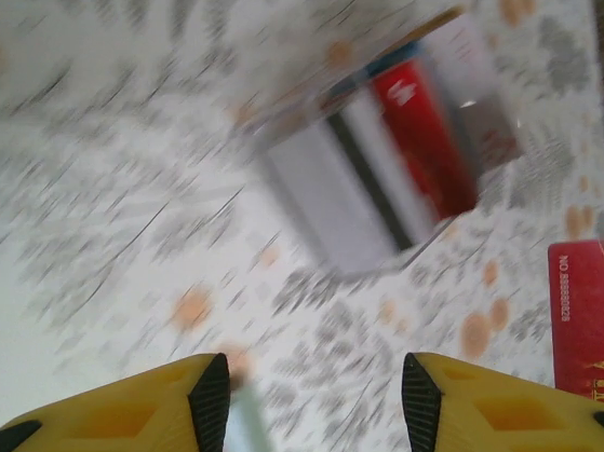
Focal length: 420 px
What's the camera depth reading for the spot at pixel (75, 195), in millimetres? Leave out the unit.
Answer:
174
Estimate the camera's range to the spot at pixel (51, 193). Measure in millimetres. Leave out the unit.
Answer:
169
Which is further into the scene, the spot at pixel (392, 430) or the spot at pixel (270, 118)?
Answer:
spot at pixel (392, 430)
How far apart are the spot at pixel (233, 237) and the spot at pixel (353, 8) in real space, point to point, in millimetres? Leave out the unit.
Answer:
172
If you measured from the camera, how much farther would the spot at pixel (353, 8) be than the spot at pixel (233, 237), in millimetres? Leave out the unit.
Answer:
54
i need the depth for the spot at pixel (75, 163)
Measure in millimetres. Leave out the unit.
Answer:
174
How far do you reckon the spot at pixel (392, 430) is from the spot at pixel (75, 195), in millimetres? Leave out the unit.
Answer:
240
